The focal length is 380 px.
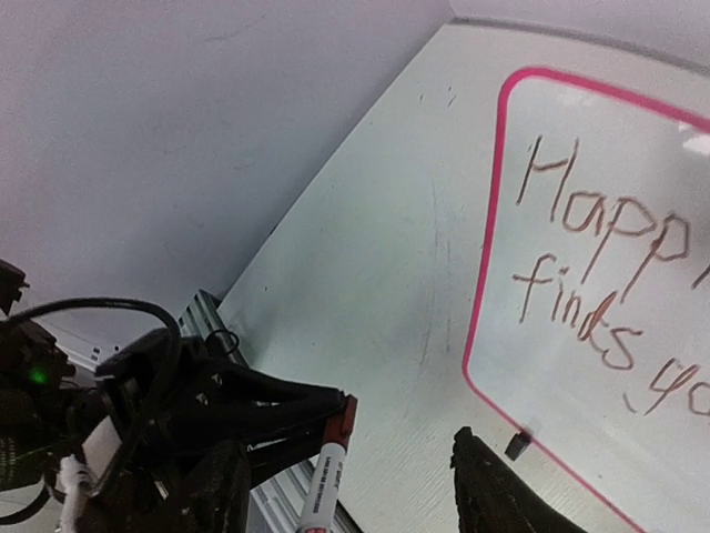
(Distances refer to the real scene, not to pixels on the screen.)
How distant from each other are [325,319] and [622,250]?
0.397m

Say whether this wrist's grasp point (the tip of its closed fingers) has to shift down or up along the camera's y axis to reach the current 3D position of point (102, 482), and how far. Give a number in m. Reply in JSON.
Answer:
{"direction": "down", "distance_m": 0.026}

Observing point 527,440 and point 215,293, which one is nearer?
point 527,440

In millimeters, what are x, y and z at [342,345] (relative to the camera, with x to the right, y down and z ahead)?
(-6, 98, 475)

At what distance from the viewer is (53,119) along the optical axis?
0.388 meters

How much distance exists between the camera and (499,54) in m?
0.519

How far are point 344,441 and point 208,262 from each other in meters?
0.551

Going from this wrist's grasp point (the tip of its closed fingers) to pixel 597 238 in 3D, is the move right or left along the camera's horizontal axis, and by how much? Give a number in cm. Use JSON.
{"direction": "right", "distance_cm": 12.9}

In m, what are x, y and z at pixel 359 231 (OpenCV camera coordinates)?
(0.018, -0.052, 0.539)

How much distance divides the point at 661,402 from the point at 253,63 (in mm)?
625

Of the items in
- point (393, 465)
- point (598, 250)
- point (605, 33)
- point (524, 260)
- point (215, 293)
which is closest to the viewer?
point (598, 250)

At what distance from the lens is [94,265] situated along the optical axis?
1.704ft

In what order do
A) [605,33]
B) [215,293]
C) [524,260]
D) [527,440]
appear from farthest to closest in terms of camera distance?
1. [215,293]
2. [605,33]
3. [527,440]
4. [524,260]

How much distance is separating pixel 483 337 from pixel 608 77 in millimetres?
411

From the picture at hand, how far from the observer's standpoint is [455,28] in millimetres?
611

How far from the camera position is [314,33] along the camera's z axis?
54.8 cm

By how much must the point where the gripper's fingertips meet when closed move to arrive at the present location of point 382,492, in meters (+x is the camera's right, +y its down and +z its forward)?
(0.036, 0.192, 0.271)

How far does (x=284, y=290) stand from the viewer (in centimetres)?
58.1

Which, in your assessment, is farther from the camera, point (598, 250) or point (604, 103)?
point (598, 250)

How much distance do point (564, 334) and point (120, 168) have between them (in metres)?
0.572

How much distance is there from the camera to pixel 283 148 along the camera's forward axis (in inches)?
24.44

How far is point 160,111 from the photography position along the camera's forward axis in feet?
1.562

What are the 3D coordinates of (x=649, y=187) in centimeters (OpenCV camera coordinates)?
(13.8, -3.7, 13.4)

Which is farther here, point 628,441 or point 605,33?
point 605,33

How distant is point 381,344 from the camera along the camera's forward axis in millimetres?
444

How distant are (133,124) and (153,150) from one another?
0.051 meters

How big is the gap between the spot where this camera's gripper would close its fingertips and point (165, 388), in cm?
11.5
